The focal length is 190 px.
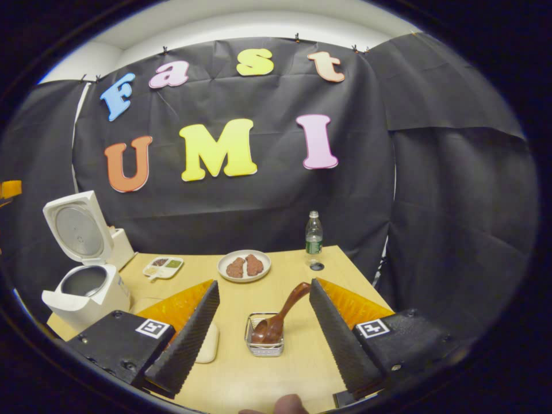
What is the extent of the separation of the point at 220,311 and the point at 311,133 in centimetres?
92.0

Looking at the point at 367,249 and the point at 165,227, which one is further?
the point at 367,249

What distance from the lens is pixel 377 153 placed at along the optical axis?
0.875m

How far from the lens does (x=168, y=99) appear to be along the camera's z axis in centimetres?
68.9

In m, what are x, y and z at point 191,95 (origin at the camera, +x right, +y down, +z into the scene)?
(-0.428, -0.673, 0.719)

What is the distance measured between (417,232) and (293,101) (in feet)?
3.263

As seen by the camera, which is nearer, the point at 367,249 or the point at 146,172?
the point at 146,172

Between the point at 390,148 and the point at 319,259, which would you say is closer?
the point at 319,259

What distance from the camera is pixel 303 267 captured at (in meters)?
0.649

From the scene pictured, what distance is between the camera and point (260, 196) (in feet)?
2.795

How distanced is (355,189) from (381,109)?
627mm

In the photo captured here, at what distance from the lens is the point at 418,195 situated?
726mm

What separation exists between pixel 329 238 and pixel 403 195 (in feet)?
1.646

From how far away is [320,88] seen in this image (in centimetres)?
81.6

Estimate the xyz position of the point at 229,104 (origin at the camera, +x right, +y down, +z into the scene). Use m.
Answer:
(-0.226, -0.589, 0.778)

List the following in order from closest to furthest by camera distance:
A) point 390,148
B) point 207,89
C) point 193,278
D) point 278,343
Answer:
point 278,343 → point 193,278 → point 207,89 → point 390,148

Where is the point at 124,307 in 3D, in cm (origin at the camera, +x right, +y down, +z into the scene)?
(-42.4, 32.3, 30.7)

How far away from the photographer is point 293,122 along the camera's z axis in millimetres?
830

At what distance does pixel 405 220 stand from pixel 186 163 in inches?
46.34

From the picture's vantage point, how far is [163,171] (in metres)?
0.762

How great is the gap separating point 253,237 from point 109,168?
899mm

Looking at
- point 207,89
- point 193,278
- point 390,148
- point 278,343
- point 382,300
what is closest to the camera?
point 278,343

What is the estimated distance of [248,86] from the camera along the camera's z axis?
77.1cm
